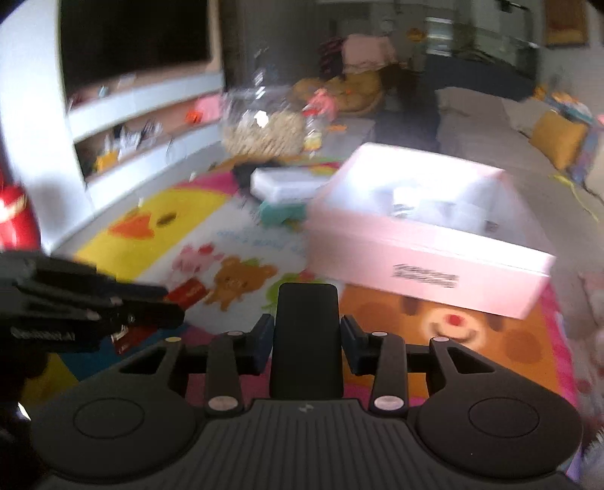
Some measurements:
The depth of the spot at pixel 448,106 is 1.7 m.
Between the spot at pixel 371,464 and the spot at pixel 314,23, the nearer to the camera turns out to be the spot at pixel 371,464.
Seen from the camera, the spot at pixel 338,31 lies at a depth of 3.3 m.
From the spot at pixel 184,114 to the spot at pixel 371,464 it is 3.0 m.
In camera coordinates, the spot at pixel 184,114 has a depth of 2.4 m.
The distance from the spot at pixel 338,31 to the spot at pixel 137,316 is 4.8 m.
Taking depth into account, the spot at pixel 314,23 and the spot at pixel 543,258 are 4.8 m apart.
